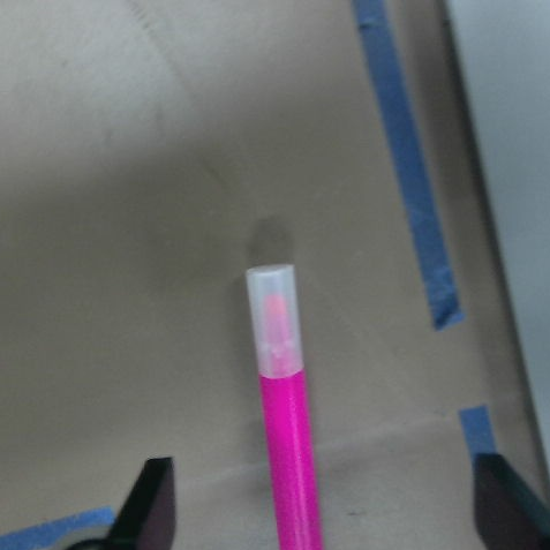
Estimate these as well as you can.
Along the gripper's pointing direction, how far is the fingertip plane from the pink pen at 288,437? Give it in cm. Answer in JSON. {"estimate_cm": 2.1}
